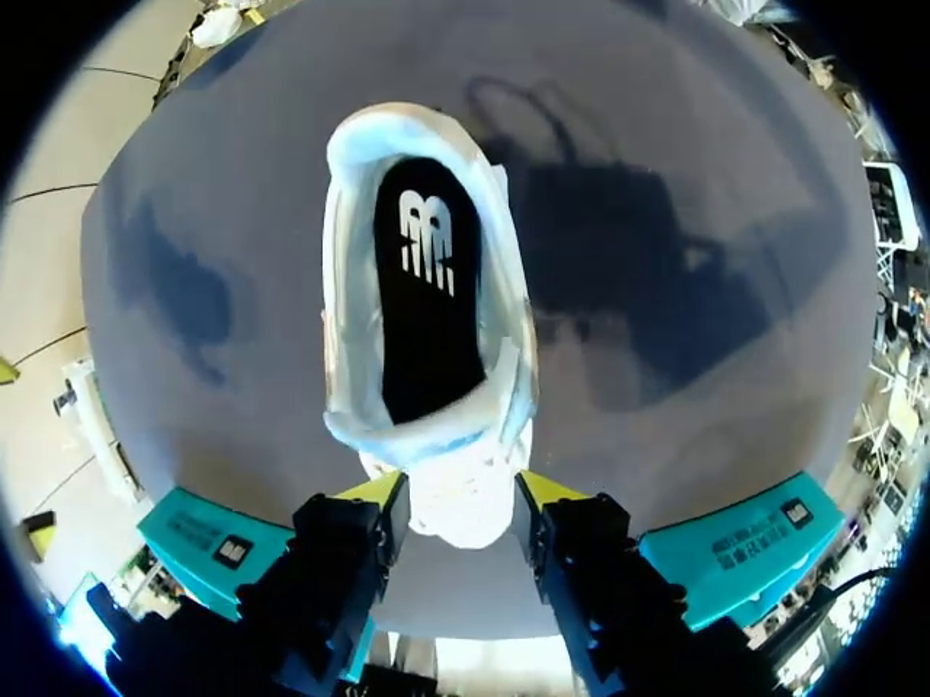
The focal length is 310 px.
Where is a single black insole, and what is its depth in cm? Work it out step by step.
Position in the image: (427, 304)
Edge pixels: (380, 291), (477, 288)
Size in pixels = √((477 - 380)² + (291 - 288)²) = 97 px
Real size ≈ 5.6 cm
Depth = focal length × real size / size in pixels = 310 × 5.6 / 97 = 17.9 cm
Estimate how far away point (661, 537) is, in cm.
25.4
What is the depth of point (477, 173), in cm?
10.0
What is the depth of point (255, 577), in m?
0.229
